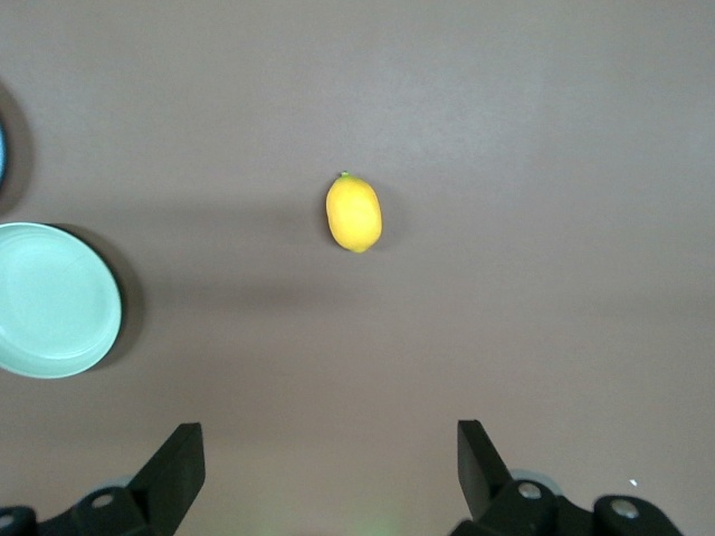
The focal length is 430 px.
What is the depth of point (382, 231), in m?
0.534
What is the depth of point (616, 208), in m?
0.533
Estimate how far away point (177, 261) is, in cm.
53.6
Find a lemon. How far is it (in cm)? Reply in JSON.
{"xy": [351, 203], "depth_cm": 46.7}
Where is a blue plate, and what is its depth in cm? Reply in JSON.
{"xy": [60, 302], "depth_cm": 53.6}
